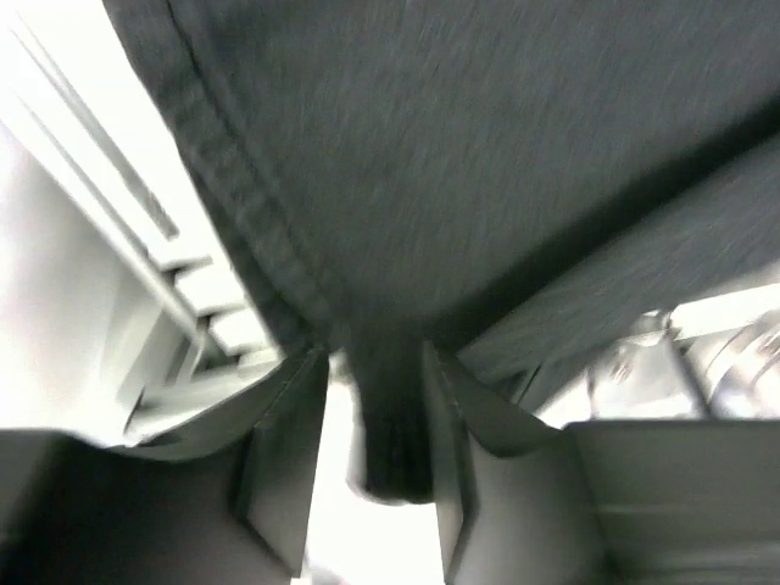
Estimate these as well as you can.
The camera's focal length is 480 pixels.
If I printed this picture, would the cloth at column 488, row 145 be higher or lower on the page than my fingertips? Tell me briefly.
The cloth at column 488, row 145 is higher in the picture.
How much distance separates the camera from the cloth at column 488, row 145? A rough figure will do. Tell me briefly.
147 millimetres from the camera.
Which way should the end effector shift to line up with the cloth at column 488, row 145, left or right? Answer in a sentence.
It's right for the cloth at column 488, row 145.
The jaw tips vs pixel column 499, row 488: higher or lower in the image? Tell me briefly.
In the image, the jaw tips appear higher than pixel column 499, row 488.
